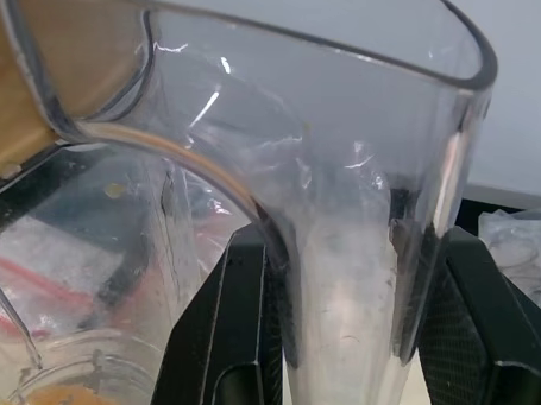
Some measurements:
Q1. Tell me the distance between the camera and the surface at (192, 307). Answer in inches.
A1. 3

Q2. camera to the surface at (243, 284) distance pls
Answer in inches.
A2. 3

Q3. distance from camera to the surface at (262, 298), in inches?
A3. 3

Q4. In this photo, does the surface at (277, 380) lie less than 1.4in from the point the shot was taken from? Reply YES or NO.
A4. NO

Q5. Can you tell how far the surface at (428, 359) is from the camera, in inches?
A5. 3

